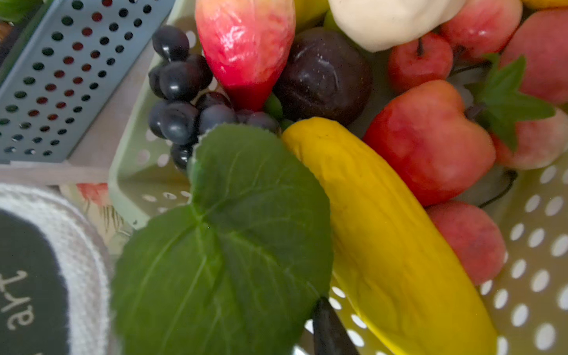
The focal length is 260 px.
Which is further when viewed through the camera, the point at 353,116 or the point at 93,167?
the point at 93,167

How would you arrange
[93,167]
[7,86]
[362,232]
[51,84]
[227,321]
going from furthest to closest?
[93,167] > [51,84] > [7,86] > [362,232] > [227,321]

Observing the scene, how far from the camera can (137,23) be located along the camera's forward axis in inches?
9.50

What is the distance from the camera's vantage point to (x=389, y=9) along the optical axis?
116 mm

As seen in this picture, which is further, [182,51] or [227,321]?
[182,51]

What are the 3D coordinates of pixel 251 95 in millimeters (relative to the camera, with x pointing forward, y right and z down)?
(134, -17, -40)

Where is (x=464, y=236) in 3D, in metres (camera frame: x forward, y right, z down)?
(0.129, 0.085, 0.026)

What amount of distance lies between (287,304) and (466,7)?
15.9cm

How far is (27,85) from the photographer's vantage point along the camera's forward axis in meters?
0.212

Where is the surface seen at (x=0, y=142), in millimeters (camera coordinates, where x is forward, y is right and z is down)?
(231, -257, -30)

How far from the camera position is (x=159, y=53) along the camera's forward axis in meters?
0.135

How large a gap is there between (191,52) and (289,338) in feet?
0.447

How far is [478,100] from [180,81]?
0.144 meters

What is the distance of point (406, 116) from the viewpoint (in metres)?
0.130

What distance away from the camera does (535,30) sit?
0.412 ft

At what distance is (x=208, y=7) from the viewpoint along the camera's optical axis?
0.375 ft

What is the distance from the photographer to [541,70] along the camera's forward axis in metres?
0.124

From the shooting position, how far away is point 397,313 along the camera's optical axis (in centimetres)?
10.1

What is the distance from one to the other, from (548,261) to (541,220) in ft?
0.071

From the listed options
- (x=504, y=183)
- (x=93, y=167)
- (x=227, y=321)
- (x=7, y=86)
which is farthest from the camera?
(x=93, y=167)

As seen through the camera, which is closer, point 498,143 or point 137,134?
point 498,143

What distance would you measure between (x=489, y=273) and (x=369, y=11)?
0.419 feet

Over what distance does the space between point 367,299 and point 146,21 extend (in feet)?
0.927
